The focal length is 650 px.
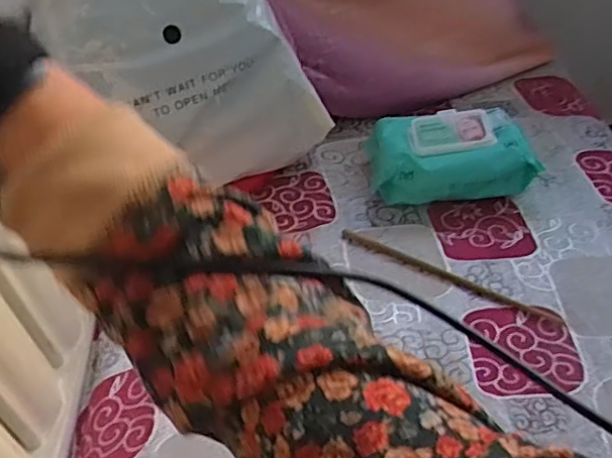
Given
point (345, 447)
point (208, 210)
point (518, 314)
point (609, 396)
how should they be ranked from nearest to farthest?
point (345, 447) → point (208, 210) → point (609, 396) → point (518, 314)

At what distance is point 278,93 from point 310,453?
543mm

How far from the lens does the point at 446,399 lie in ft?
0.834

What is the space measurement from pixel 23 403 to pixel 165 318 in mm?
348

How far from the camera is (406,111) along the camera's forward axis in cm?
94.5

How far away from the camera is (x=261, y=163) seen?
748 mm

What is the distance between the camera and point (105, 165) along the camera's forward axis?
10.55 inches

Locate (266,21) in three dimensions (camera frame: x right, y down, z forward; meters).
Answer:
(-0.043, -0.225, 0.699)

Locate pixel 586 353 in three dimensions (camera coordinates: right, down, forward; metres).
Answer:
(0.269, 0.120, 0.621)

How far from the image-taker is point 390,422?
22.3 centimetres

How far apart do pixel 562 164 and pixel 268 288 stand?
0.625 m

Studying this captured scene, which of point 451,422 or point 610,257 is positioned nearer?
point 451,422

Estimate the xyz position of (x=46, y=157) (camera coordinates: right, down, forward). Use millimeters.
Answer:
(-107, -29, 266)

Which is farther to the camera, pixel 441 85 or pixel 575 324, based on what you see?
pixel 441 85

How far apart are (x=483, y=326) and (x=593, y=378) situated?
108mm

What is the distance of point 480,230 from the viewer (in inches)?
28.50

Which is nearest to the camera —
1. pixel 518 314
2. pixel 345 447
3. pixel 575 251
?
pixel 345 447

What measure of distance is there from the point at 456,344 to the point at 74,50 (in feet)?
1.565

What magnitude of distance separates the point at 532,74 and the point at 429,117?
0.265m

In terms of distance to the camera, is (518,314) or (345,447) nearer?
(345,447)

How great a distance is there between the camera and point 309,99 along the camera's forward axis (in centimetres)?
73.3

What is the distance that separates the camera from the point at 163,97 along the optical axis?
672mm

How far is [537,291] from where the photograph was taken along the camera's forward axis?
67.3 centimetres
